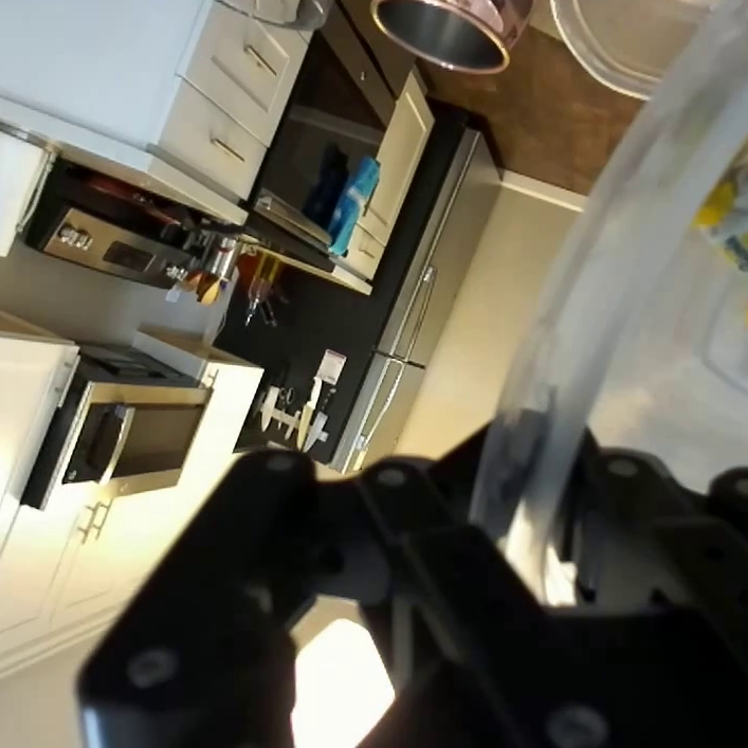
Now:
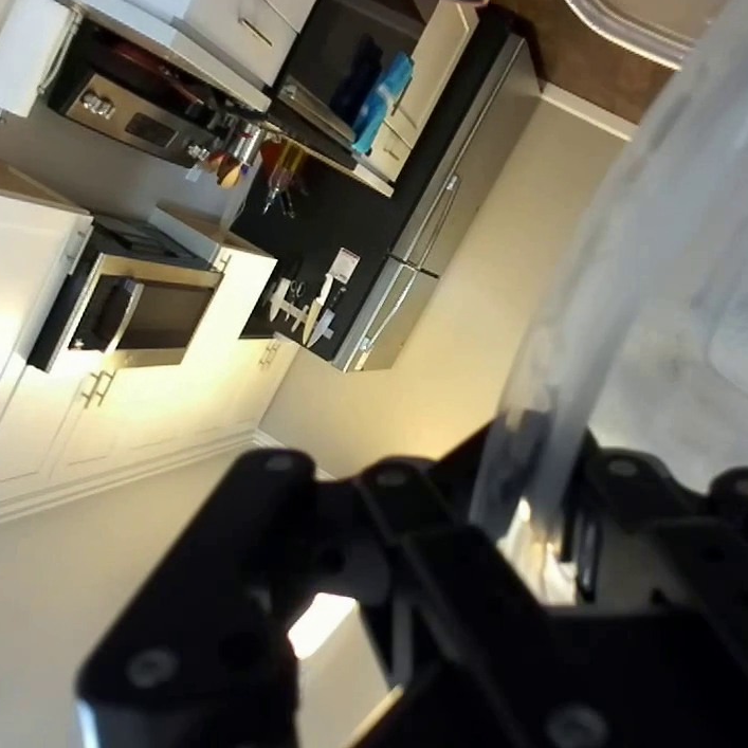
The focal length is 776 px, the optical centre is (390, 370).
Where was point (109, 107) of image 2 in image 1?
[86, 238]
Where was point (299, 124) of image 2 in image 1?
[276, 233]
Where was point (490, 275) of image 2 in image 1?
[476, 360]
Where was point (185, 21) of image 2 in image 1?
[159, 146]
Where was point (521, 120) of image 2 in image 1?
[485, 207]
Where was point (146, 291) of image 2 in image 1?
[137, 415]
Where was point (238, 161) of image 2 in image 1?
[216, 277]
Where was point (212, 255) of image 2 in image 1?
[199, 372]
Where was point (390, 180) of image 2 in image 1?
[368, 278]
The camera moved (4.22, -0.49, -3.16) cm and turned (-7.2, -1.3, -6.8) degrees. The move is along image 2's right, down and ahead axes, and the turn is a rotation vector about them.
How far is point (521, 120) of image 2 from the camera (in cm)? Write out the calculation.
In image 1: (485, 207)
Lens distortion: small
Corrected for the turn = (485, 207) rotated by (7.2, 1.3, 6.8) degrees = (532, 116)
Shift in x = 532 - 521 = 11 px
Pixels from centre = 532 - 390 = 142 px
Depth = (focal length * move right - pixels from centre * move ahead) / shift = (776 * 4.22 - 142 * (-3.16)) / 11 = (3274.72 - (-448.72)) / 11 = 3723.44 / 11 = 338.5 cm
